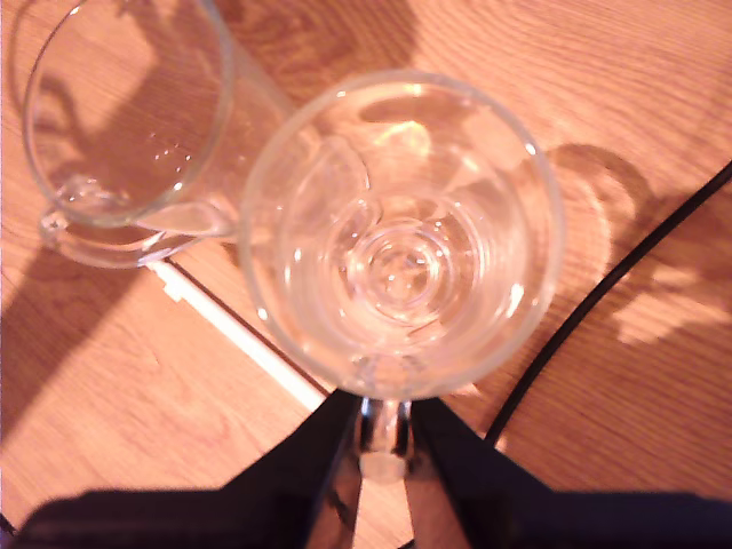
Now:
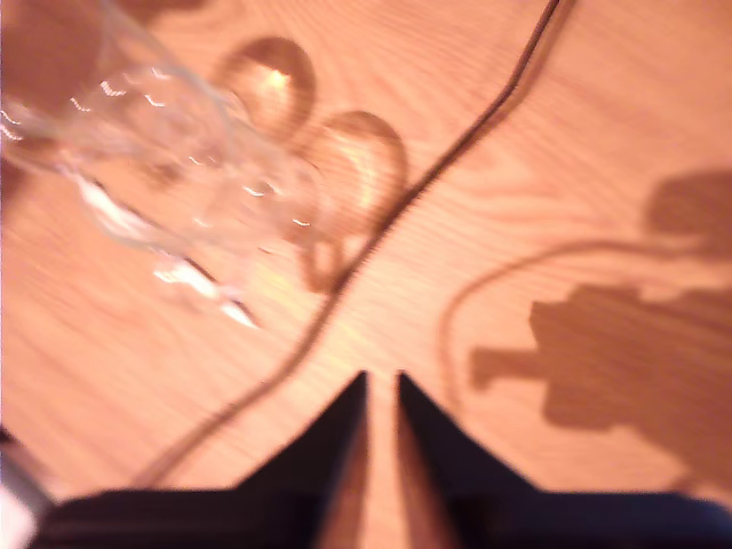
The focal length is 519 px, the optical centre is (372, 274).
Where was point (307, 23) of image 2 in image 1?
[440, 59]
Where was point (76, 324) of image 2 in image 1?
[148, 445]
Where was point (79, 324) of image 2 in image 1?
[152, 446]
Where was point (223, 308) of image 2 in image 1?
hidden
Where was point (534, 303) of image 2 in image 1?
out of view
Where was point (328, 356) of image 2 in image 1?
hidden
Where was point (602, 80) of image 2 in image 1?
out of view
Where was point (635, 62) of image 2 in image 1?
out of view
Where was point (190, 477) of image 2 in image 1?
out of view
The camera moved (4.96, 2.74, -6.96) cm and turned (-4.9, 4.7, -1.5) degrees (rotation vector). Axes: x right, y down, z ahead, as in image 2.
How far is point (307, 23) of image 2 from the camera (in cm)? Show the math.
Same point in image 1: (440, 59)
Lens distortion: small
With the camera's turn undone = (440, 59) rotated by (4.9, -4.7, 1.5) degrees = (405, 8)
Shift in x = 405 - 307 = 98 px
Pixels from centre = 405 - 372 = 33 px
Depth = (focal length * move right - pixels from centre * move ahead) / shift = (519 * 4.96 - 33 * (-6.96)) / 98 = (2574.24 - (-229.68)) / 98 = 2803.92 / 98 = 28.6 cm
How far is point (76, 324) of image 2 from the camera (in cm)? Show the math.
Same point in image 1: (148, 445)
Lens distortion: small
With the camera's turn undone = (148, 445) rotated by (4.9, -4.7, 1.5) degrees = (98, 396)
Shift in y = 396 - 324 = 72 px
Pixels from centre = 396 - 274 = 122 px
Depth = (focal length * move down - pixels from centre * move ahead) / shift = (519 * 2.74 - 122 * (-6.96)) / 72 = (1422.06 - (-849.12)) / 72 = 2271.18 / 72 = 31.5 cm
